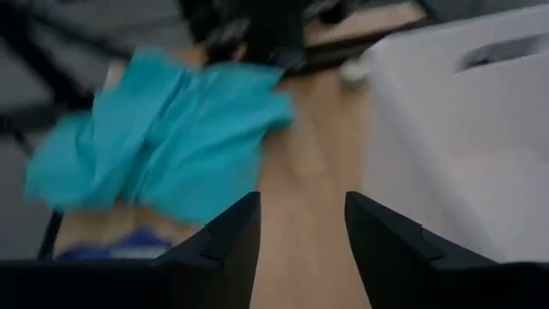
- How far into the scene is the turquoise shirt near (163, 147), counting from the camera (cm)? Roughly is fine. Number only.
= 38
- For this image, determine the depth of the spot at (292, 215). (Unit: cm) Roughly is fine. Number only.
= 39
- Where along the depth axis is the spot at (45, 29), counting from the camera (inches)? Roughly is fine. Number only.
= 17
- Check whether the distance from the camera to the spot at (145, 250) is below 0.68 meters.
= yes
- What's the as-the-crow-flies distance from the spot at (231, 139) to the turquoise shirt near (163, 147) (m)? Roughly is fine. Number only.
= 0.09
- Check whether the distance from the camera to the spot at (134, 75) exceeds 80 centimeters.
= no
